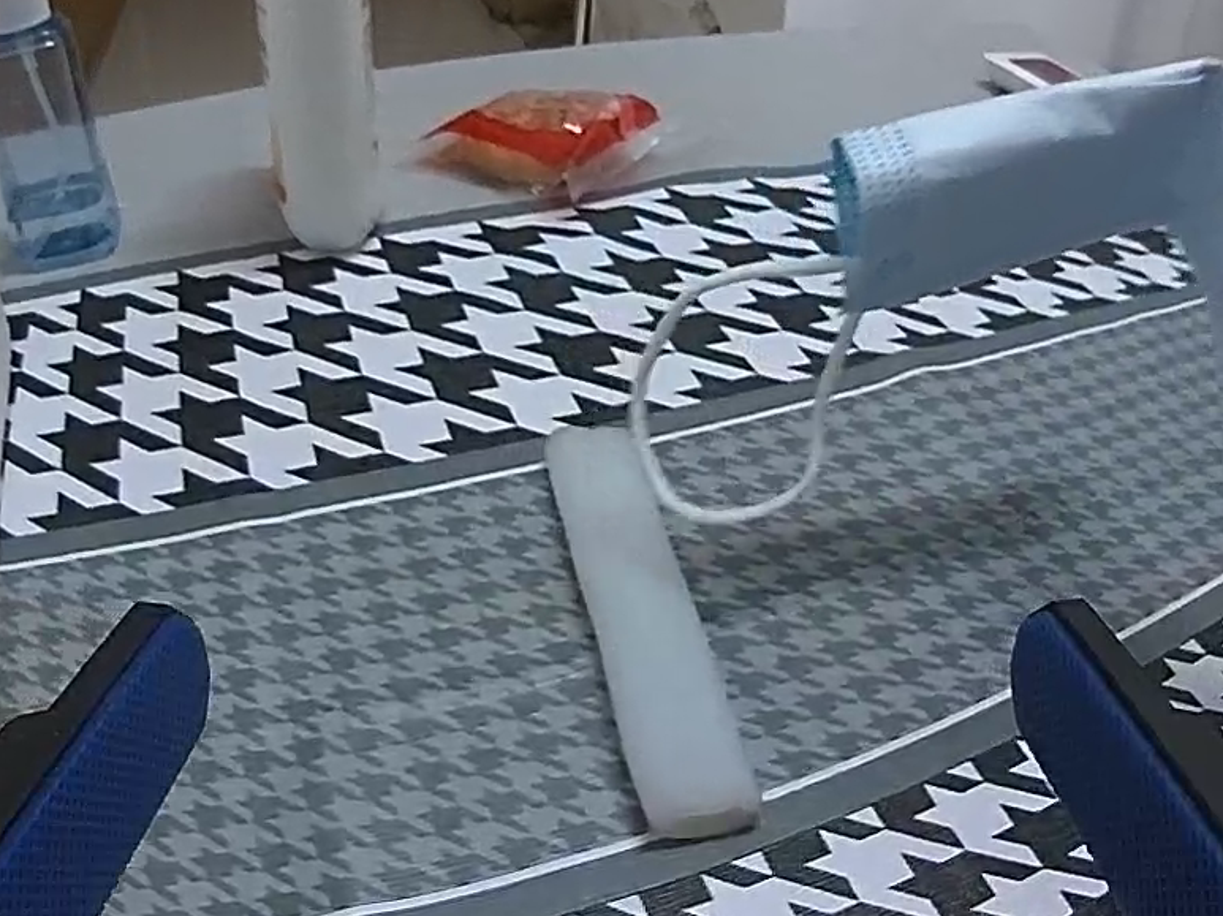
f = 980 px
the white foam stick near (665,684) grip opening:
0.8 in
